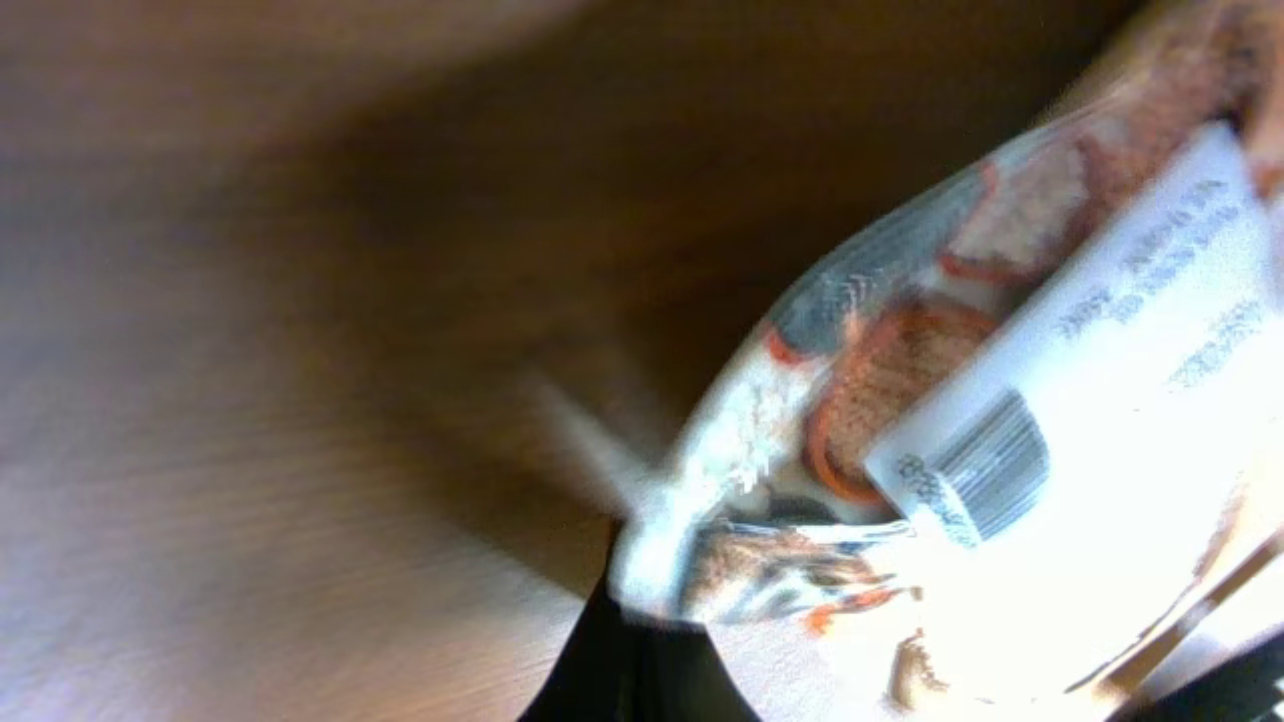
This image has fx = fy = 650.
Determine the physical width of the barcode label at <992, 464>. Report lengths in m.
0.011 meters

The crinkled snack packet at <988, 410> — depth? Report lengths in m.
0.070 meters

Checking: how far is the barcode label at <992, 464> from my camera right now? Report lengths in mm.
72 millimeters

